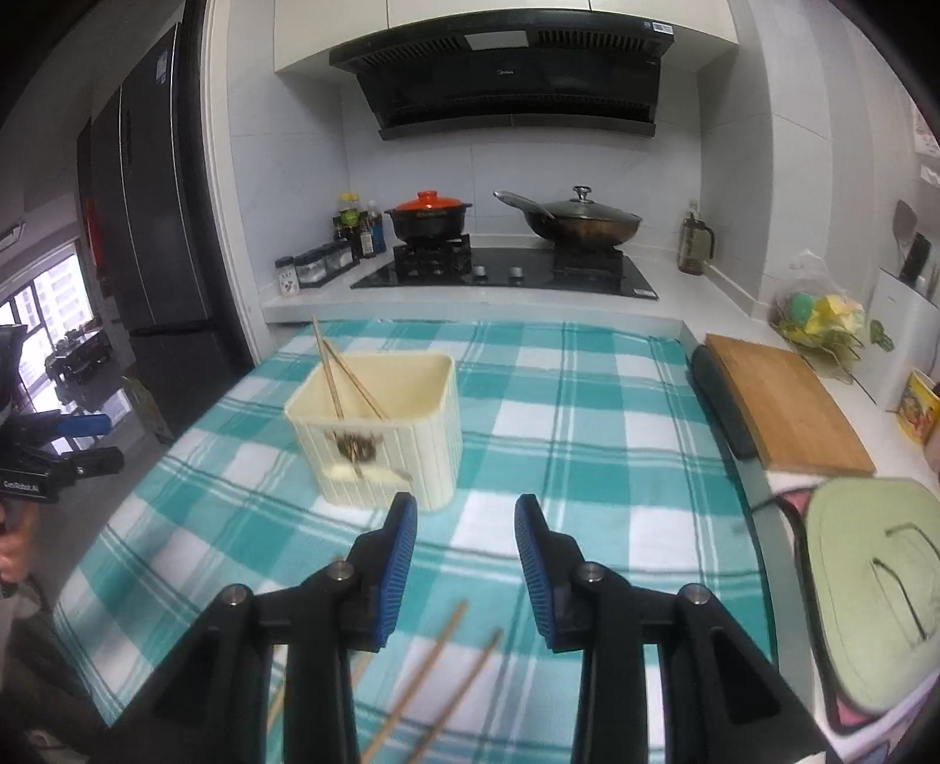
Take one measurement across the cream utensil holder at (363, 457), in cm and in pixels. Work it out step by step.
Actual size ≈ 17.5 cm
Opposite edges: (373, 352), (373, 508)
Size in the image = 508 - 352 = 156 px
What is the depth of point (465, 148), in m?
0.98
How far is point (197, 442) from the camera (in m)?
0.48
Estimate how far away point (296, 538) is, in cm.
34.3
